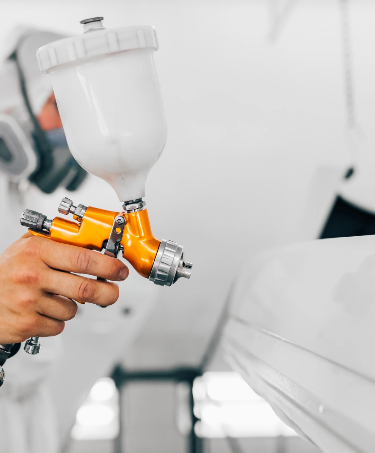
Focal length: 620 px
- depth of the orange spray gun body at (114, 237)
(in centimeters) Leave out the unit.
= 51.9
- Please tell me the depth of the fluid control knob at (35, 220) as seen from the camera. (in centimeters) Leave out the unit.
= 51.5
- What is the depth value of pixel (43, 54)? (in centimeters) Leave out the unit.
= 48.7
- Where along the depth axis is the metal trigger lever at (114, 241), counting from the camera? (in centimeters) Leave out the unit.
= 52.1
